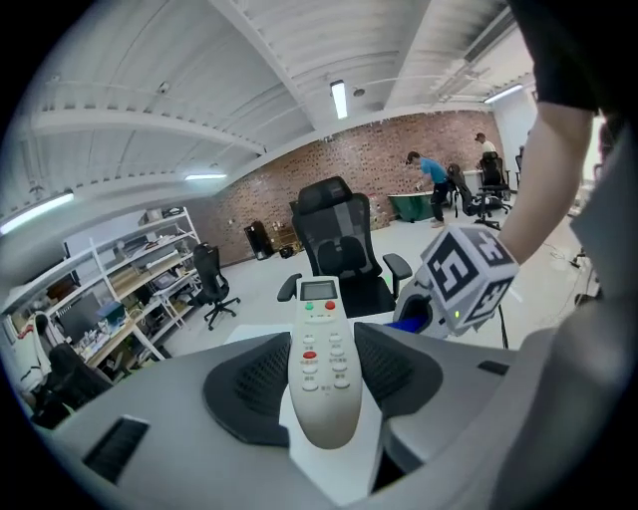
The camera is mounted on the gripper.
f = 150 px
Behind the point at (206, 268), at a greater camera distance, sits the point at (214, 195), by 230 centimetres.
Of the point at (197, 154) and the point at (377, 285), the more distant from the viewpoint is the point at (197, 154).
The direct distance between the point at (197, 154) and the point at (206, 268) works out to 247 centimetres.
The vector from the point at (346, 294) to the point at (234, 122) has a length of 313 centimetres.
